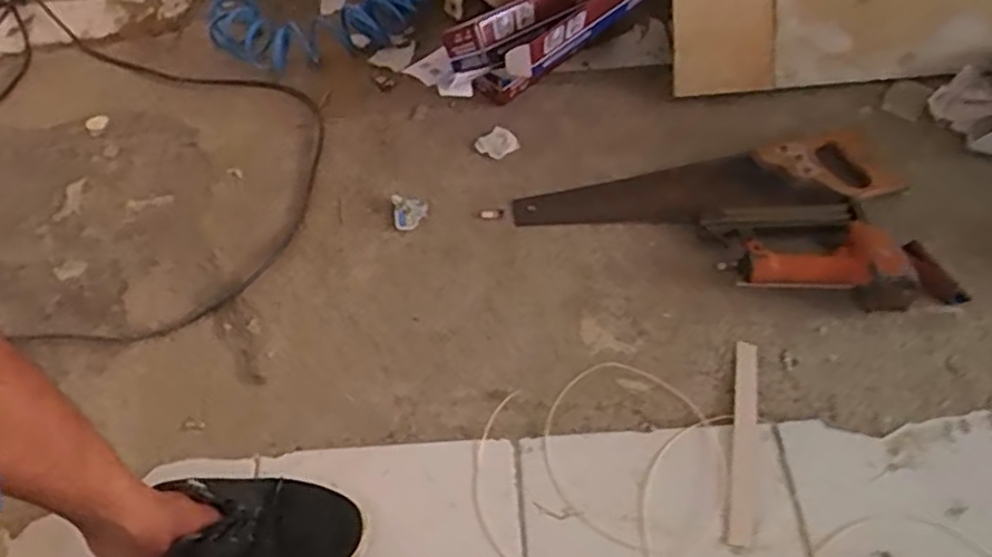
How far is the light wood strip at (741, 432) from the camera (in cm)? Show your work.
Edges: (750, 344), (739, 547)
Real size parallel to the image plane ≈ 24.4 cm
Size in pixels = √((750 - 739)² + (547 - 344)²) = 203 px
Focal length ≈ 740 px
Depth = focal length · real size / size in pixels = 740 · 24.4 / 203 = 88.9 cm
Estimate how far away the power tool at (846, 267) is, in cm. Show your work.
Edges: (698, 222), (948, 272)
Real size parallel to the image plane ≈ 34.6 cm
Size in pixels = √((948 - 698)² + (272 - 222)²) = 255 px
Depth = focal length · real size / size in pixels = 740 · 34.6 / 255 = 100.4 cm
